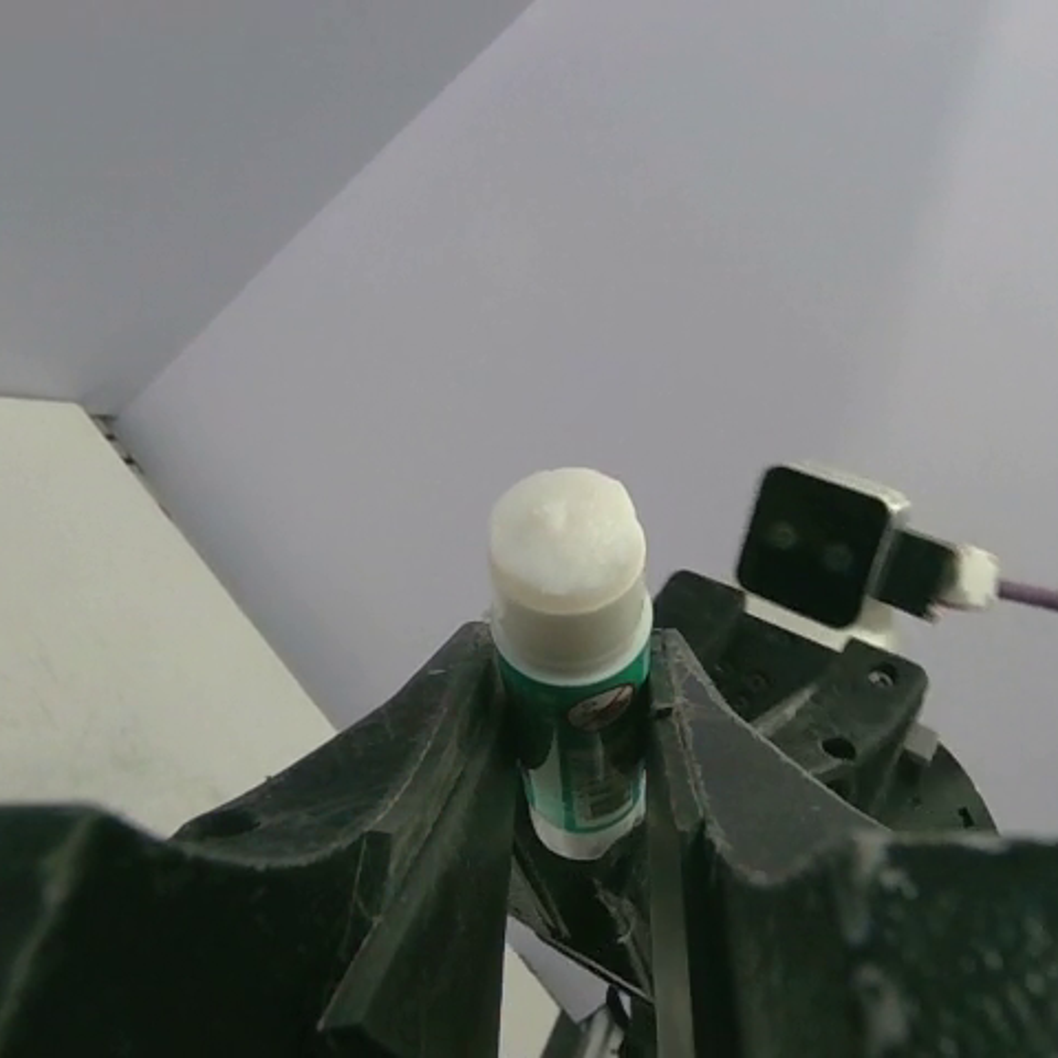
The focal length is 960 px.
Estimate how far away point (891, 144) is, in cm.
82.7
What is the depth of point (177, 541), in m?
0.854
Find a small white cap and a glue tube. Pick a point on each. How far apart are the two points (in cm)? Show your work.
Small white cap: pixel (565, 527), depth ≈ 10.4 cm
Glue tube: pixel (571, 607), depth ≈ 10.5 cm
Offset across the image ≈ 0.9 cm
Depth offset = 10.5 - 10.4 = 0.1 cm
Distance = √(offset across the image² + depth offset²) = √(0.9² + 0.1²) = 0.9 cm
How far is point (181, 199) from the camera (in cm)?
73.9
